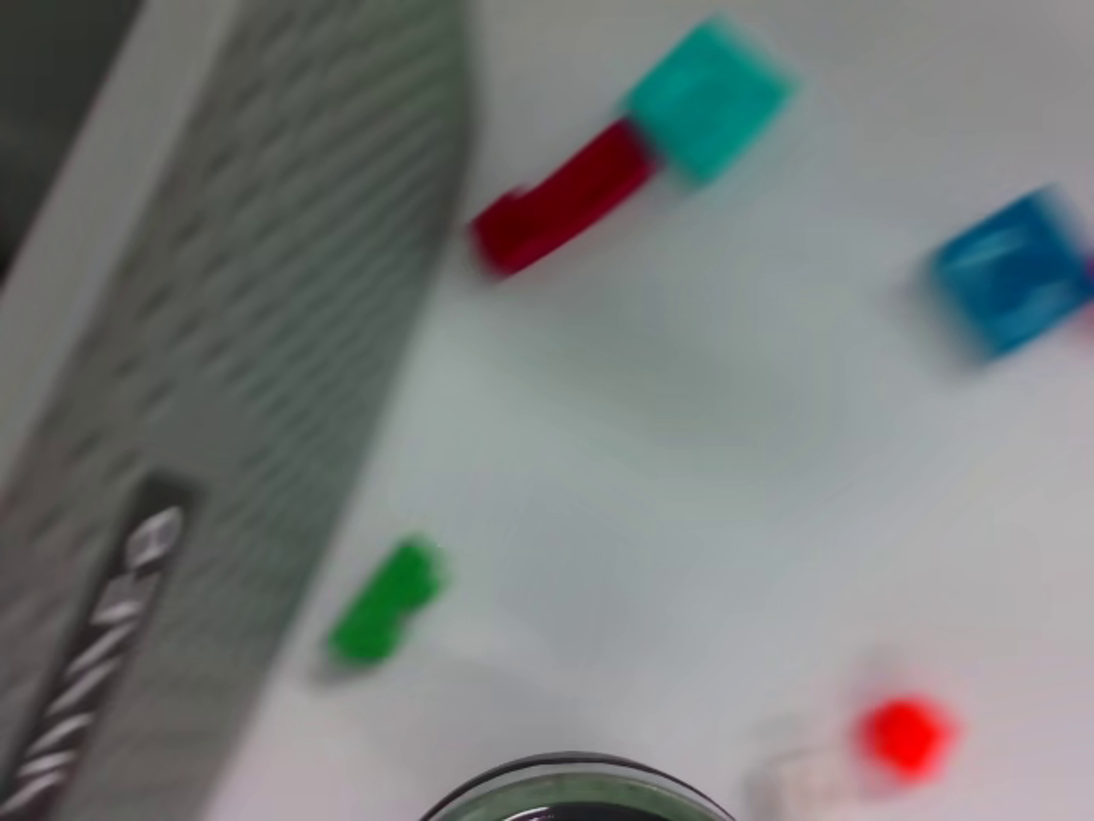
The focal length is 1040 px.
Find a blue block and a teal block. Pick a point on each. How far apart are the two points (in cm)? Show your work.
Blue block: pixel (1016, 277), depth ≈ 25.9 cm
Teal block: pixel (711, 94), depth ≈ 27.3 cm
Offset across the image ≈ 8.8 cm
Depth offset = 27.3 - 25.9 = 1.4 cm
Distance = √(offset across the image² + depth offset²) = √(8.8² + 1.4²) = 8.9 cm
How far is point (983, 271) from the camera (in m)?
0.260
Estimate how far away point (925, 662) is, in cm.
25.0
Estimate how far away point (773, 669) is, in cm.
25.2
